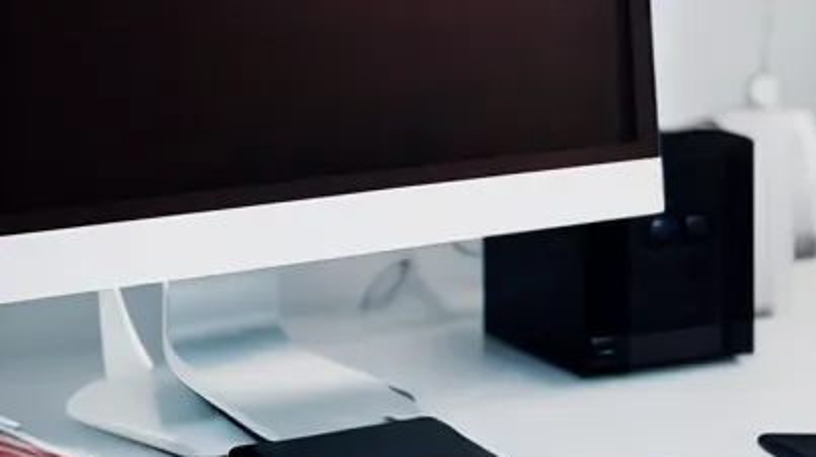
Which sits in front relative to the camera, the white desk lamp or the white monitor stand? Reply in plain English. -> Comparing how far the white desk lamp and the white monitor stand are from the camera, the nearer is the white monitor stand.
How much extra depth does the lamp base at (786, 193) have over the point at (59, 269)? Reply in plain English. -> With the point at (59, 269) set to zero depth, the lamp base at (786, 193) sits at 0.41 m.
distance the white monitor stand at (223, 375) and the lamp base at (786, 193)
Reply in plain English. -> The lamp base at (786, 193) lies at a distance from the white monitor stand at (223, 375) of about 0.48 m.
How far is the black desktop tower at (638, 271) away from the white desk lamp at (764, 89)? Reply in plain English. -> The distance of the black desktop tower at (638, 271) from the white desk lamp at (764, 89) is about 0.40 m.
What's the length of the vector from the point at (729, 409) to the point at (507, 302)? Reply in plain English. -> The point at (729, 409) and the point at (507, 302) sit about 0.21 m from each other.
Give me the depth of the black desktop tower. Reply in plain English. -> In camera coordinates, the black desktop tower has a depth of 2.05 m.
Camera-to-point at (729, 409) range? Reply in plain English. -> Relative to the camera, the point at (729, 409) sits at a depth of 1.98 m.
What's the distance from my viewpoint to the point at (695, 332)? Reply in plain English. -> The camera is separated from the point at (695, 332) by 2.07 m.
